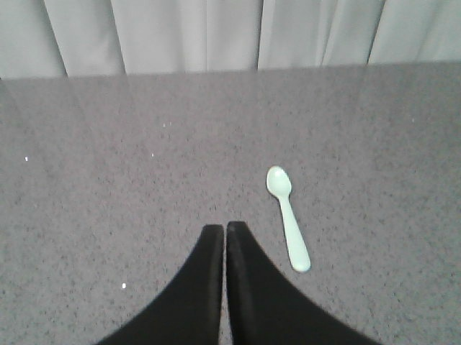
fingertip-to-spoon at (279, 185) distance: 369 millimetres.
